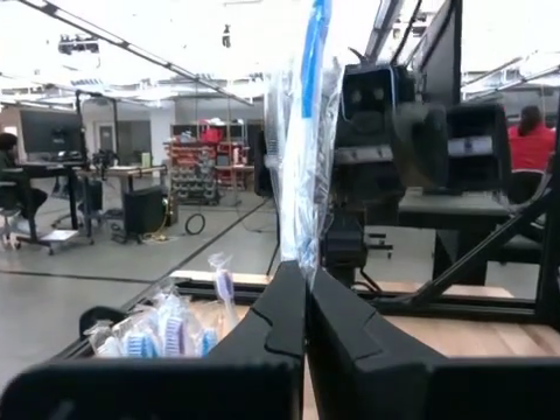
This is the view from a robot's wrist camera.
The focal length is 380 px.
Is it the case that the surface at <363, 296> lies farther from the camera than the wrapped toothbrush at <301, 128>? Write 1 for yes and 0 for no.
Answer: 1
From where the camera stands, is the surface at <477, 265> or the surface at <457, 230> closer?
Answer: the surface at <477, 265>
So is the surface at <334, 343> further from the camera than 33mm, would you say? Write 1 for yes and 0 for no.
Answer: 1
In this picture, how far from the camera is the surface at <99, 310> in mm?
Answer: 640mm
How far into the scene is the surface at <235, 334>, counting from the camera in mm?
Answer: 66mm
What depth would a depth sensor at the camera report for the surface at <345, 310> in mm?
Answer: 77mm
